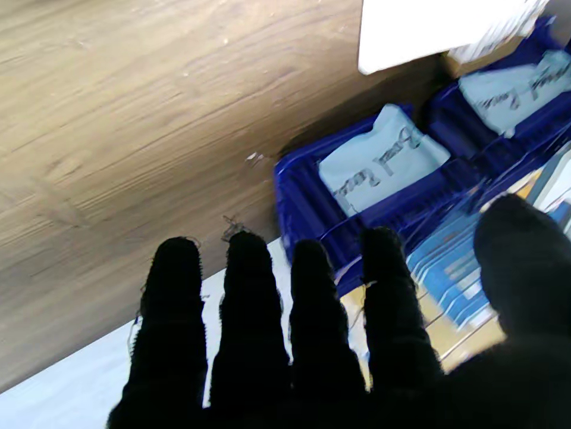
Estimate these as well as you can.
Question: Which one's nearer, point (50, 325) or point (380, 124)?
Answer: Point (380, 124).

Question: What depth does the camera see point (4, 233) at?
Answer: Around 26.3cm.

Question: camera to point (307, 205) longer than camera to point (379, 42)?
Answer: Yes.

